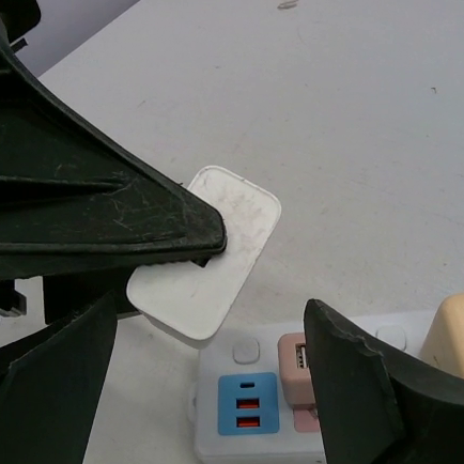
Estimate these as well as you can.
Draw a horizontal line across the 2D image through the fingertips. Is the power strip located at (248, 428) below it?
Yes.
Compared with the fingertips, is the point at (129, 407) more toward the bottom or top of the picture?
Bottom.
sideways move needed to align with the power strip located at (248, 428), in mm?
Right by 19mm.
